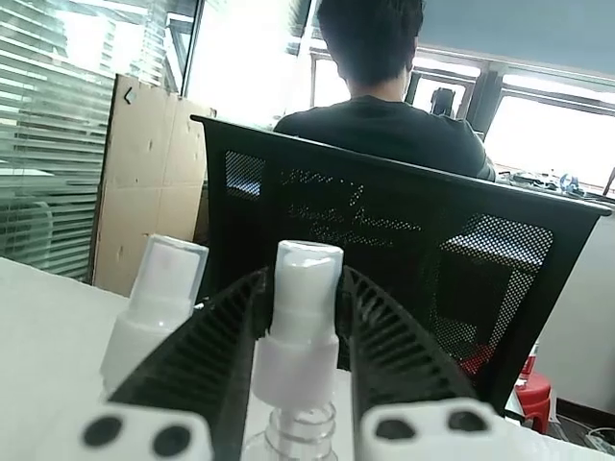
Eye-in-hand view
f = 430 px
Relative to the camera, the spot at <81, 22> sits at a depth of 96 cm.
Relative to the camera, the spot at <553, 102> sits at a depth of 185 cm.
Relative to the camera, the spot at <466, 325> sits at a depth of 48 cm.
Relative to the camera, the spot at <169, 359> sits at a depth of 9 cm.
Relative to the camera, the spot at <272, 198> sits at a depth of 51 cm.
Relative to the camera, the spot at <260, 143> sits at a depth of 49 cm.
